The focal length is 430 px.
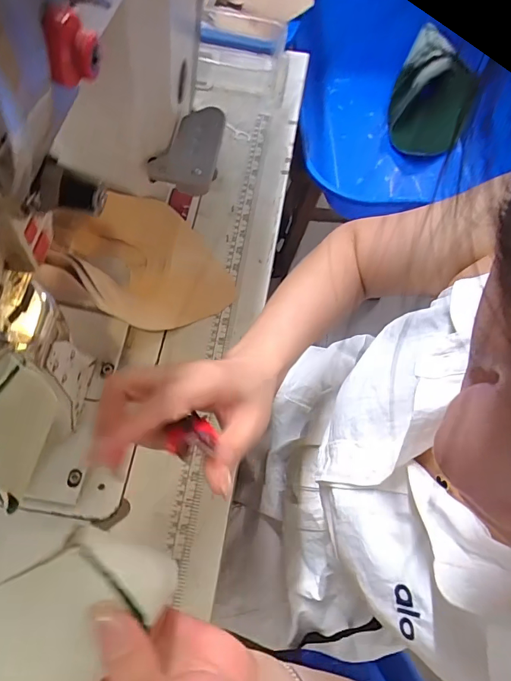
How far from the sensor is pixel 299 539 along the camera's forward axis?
527 millimetres

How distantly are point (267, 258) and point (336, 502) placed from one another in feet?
1.036

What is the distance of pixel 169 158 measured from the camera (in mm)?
470

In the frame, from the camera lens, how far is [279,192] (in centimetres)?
58.8

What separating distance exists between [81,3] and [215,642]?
330mm

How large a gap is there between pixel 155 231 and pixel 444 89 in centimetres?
84.3

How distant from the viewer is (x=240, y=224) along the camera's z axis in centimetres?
56.1

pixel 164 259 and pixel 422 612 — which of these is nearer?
pixel 422 612

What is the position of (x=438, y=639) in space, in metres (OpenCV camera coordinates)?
(0.105, 0.171, 0.244)

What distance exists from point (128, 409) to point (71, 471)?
0.764ft

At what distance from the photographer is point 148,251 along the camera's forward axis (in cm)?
53.0

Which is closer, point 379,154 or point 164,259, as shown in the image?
point 164,259

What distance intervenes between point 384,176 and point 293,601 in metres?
0.903

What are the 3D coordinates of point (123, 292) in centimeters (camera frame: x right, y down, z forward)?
(-14.9, -5.5, 48.2)

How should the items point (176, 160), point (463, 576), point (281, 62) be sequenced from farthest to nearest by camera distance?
point (281, 62) → point (176, 160) → point (463, 576)

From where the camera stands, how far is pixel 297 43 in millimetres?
722

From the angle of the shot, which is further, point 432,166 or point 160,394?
point 432,166

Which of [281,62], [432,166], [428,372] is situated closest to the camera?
[428,372]

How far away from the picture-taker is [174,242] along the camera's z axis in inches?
21.26

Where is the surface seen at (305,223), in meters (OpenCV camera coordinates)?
(0.134, -0.316, 1.152)

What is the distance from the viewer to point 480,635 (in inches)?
8.75

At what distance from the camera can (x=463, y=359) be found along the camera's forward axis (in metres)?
0.240

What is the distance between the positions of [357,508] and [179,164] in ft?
1.275
